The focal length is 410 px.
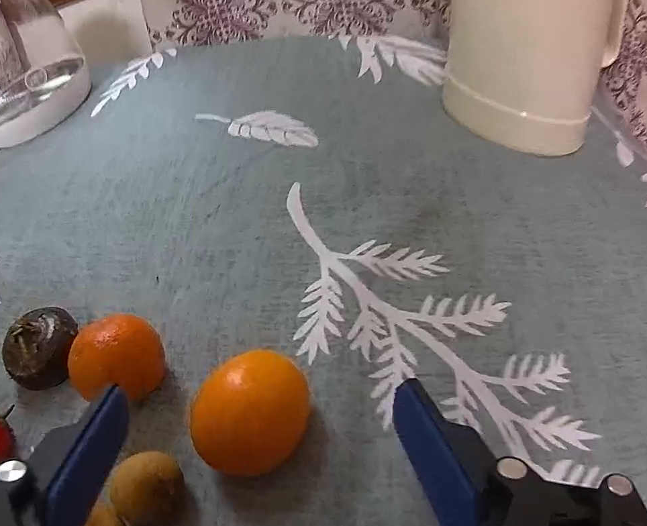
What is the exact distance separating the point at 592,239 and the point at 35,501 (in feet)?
0.87

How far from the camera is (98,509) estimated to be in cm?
10.7

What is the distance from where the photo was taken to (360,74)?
346 millimetres

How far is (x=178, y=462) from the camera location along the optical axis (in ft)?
0.44

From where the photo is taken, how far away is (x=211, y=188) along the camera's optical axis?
23.9cm

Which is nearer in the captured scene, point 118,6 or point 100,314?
point 100,314

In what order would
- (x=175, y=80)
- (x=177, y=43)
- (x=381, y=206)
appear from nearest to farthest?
(x=381, y=206), (x=175, y=80), (x=177, y=43)

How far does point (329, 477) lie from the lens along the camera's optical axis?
131 millimetres

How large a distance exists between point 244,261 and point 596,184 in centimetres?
24.0

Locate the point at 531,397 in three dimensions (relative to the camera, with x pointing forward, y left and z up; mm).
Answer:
(148, -87, -53)

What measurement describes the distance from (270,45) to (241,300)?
13.12 inches

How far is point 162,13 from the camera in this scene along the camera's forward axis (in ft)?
1.35

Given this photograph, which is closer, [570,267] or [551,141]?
[570,267]

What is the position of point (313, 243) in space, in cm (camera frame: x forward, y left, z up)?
(20.4, 0.5, 0.9)

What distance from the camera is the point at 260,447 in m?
0.12

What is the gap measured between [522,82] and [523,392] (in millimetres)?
200

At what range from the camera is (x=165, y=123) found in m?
0.30

